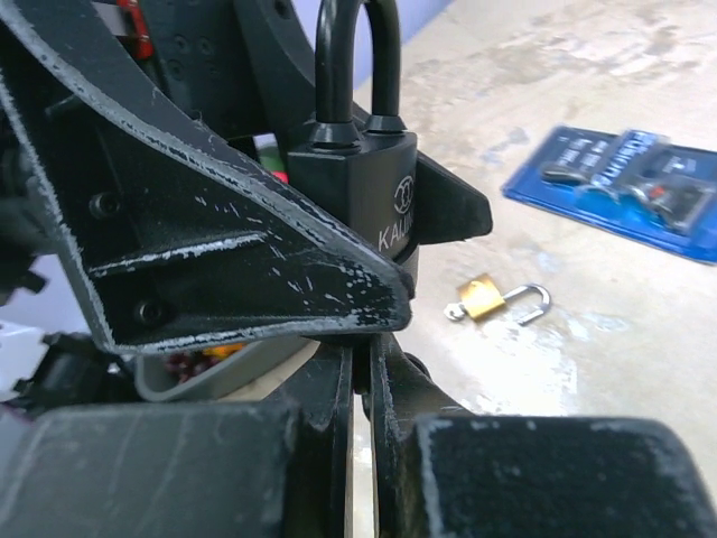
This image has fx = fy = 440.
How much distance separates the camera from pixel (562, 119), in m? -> 0.469 m
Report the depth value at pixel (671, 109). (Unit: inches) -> 16.1 in
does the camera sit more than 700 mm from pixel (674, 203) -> No
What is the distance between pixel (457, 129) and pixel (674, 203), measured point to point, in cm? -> 27.3 cm
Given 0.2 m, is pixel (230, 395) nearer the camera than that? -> No
